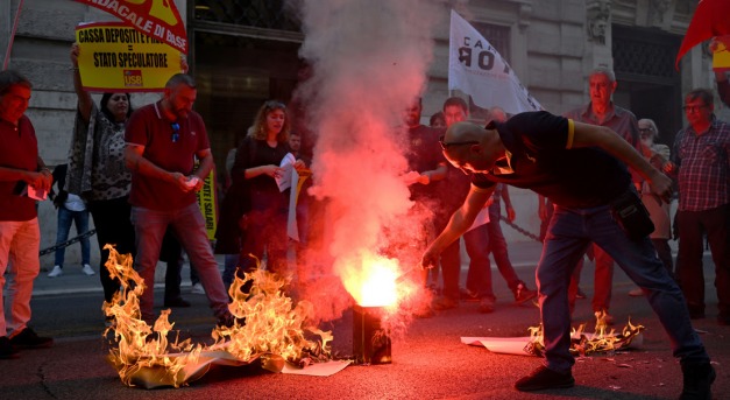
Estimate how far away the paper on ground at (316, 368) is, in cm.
426.2
